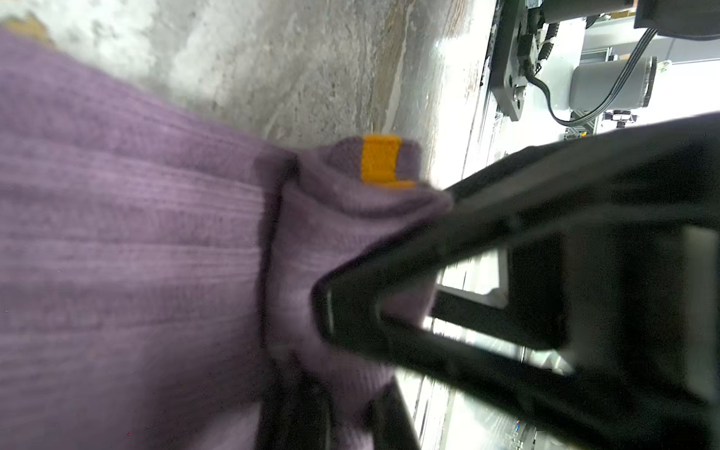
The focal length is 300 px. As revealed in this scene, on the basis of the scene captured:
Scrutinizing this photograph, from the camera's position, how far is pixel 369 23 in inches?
3.88

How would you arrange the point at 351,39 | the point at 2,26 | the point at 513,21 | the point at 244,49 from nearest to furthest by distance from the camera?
the point at 2,26
the point at 244,49
the point at 351,39
the point at 513,21

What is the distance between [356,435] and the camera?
7.1cm

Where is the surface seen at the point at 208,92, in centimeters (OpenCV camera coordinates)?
(-3.2, -2.7, 6.2)

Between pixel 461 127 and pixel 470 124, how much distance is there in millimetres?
17

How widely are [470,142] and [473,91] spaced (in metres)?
0.03

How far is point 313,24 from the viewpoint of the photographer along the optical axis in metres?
0.08

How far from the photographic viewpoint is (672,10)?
0.19 metres

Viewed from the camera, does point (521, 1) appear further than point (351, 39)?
Yes

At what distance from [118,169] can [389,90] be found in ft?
0.30

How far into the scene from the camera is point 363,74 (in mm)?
101

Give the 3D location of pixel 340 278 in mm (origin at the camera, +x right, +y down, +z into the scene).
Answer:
(-5, 12, 73)

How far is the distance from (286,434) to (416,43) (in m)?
0.13

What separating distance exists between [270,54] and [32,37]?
1.67 inches

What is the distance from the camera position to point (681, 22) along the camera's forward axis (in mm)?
188

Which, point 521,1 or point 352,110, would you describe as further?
point 521,1

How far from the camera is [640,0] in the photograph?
19.7 centimetres

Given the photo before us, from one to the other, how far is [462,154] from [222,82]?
0.511 ft

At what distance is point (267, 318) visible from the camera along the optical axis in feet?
0.26

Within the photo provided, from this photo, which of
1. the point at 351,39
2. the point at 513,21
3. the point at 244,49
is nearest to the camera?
the point at 244,49

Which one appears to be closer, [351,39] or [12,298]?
[12,298]

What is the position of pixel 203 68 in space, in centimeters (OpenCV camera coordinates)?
(-3.3, -3.1, 6.0)

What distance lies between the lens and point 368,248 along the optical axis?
0.07m
